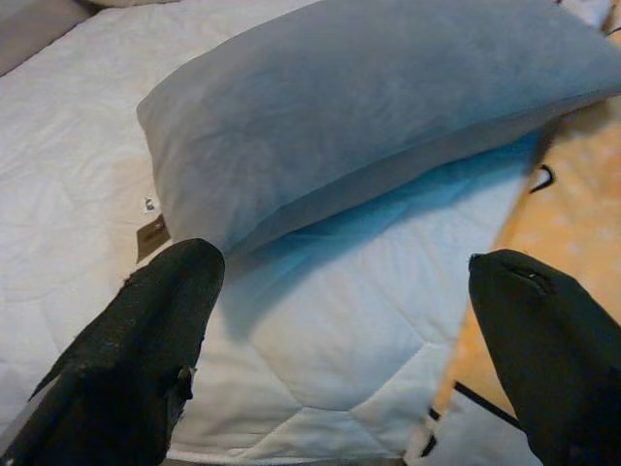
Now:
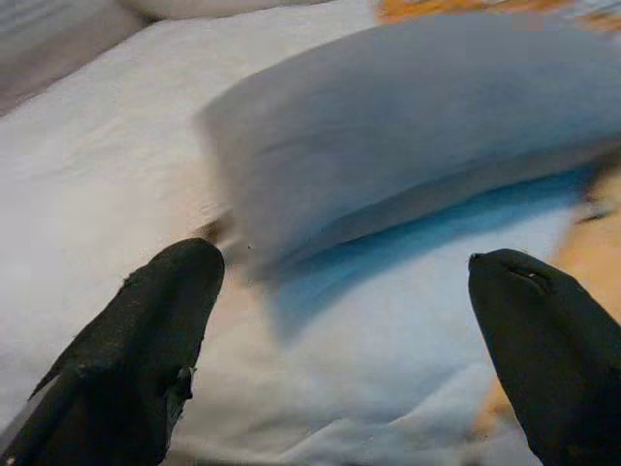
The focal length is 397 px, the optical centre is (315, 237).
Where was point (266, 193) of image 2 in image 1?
[202, 186]
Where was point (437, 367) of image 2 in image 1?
[395, 349]
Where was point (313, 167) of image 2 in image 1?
[250, 155]
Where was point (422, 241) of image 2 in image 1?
[377, 222]
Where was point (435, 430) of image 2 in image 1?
[397, 412]
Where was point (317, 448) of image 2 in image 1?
[282, 440]
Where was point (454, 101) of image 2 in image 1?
[394, 76]
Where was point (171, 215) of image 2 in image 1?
[120, 214]
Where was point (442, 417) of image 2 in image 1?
[404, 399]
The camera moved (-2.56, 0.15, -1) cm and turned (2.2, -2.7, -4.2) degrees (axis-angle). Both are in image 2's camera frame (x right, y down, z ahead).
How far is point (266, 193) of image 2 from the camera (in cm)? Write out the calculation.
In image 1: (202, 186)
Lens distortion: small
With the camera's turn undone = (202, 186) rotated by (-2.2, 2.7, 4.2) degrees = (226, 195)
Disparity in x = 226 - 266 = -40 px
Pixels from centre = 226 - 315 = -89 px
Depth = (focal length · move right - pixels from centre · move ahead) / disparity = (397 · (-2.56) - (-89) · (-1)) / (-40) = (-1016.32 - 89) / (-40) = -1105.32 / (-40) = 27.6 cm
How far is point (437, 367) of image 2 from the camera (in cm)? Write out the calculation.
In image 1: (395, 349)
Lens distortion: small
With the camera's turn undone = (395, 349) rotated by (-2.2, 2.7, 4.2) degrees = (407, 373)
Disparity in x = 407 - 437 = -30 px
Pixels from centre = 407 - 315 = 92 px
Depth = (focal length · move right - pixels from centre · move ahead) / disparity = (397 · (-2.56) - 92 · (-1)) / (-30) = (-1016.32 - (-92)) / (-30) = -924.32 / (-30) = 30.8 cm
